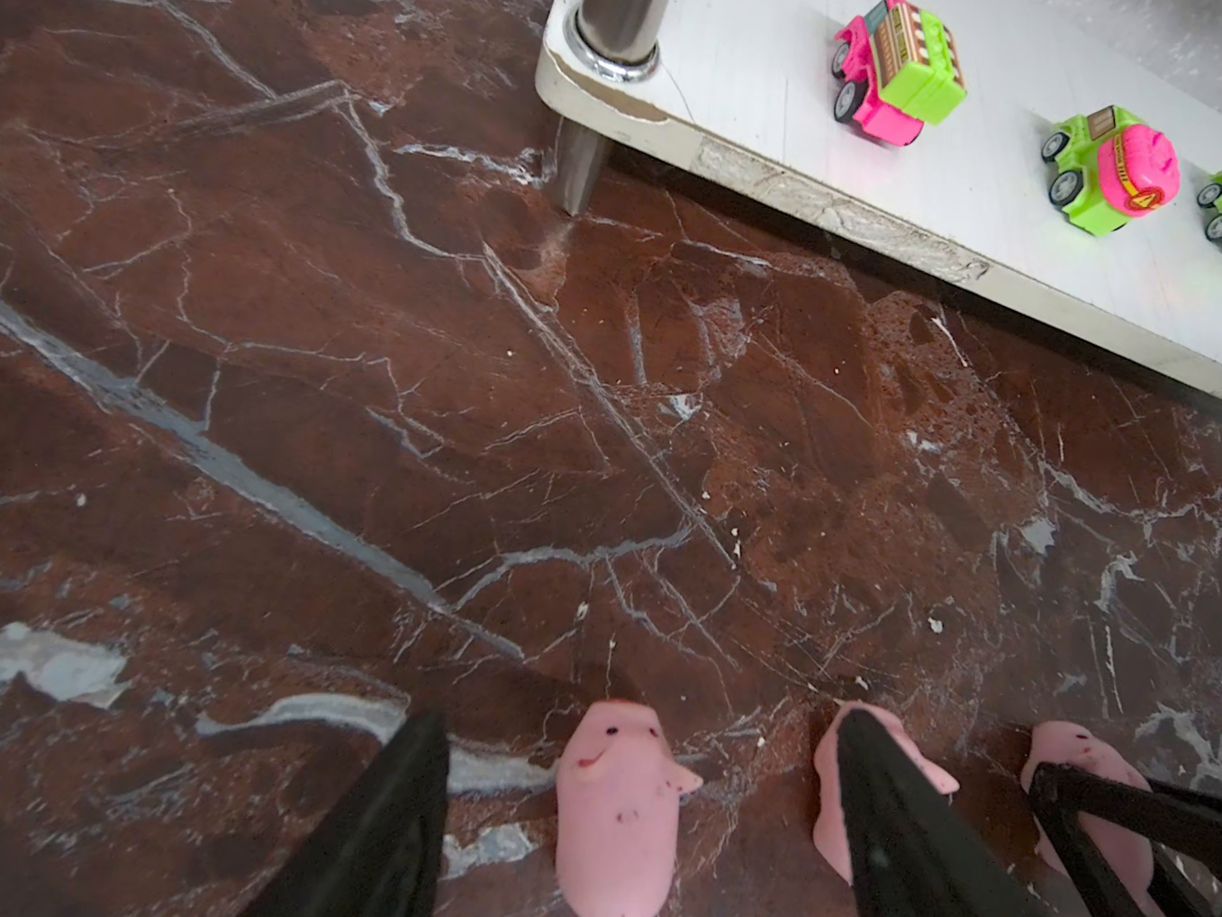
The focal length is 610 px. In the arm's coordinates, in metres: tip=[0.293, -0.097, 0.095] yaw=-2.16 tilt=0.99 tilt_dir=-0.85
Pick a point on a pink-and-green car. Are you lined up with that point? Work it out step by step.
Pink-and-green car: pixel (897, 60)
Where the gripper would land if lowered straight down: (527, 746)
Offset right in the image ≈ 0.082 m
Offset up in the image ≈ 0.180 m
Image right, in the arm's axes = (cos(yaw), sin(yaw)) = (cos(-2.16), sin(-2.16)) = (-0.556, -0.831)
Image up, in the arm's axes = (-sin(yaw), cos(yaw)) = (0.831, -0.556)
Move = offset right × image right + offset up × image up = 0.082 × (-0.556, -0.831) + 0.180 × (0.831, -0.556) = (0.104, -0.168) m
Goal = tip + move = (0.293, -0.097) + (0.104, -0.168) = (0.397, -0.265) m
Length of the move = √(0.104² + (-0.168)²) = 0.198 m
Lined up (within 0.02 m)? 0.198 ≥ 0.02, so no
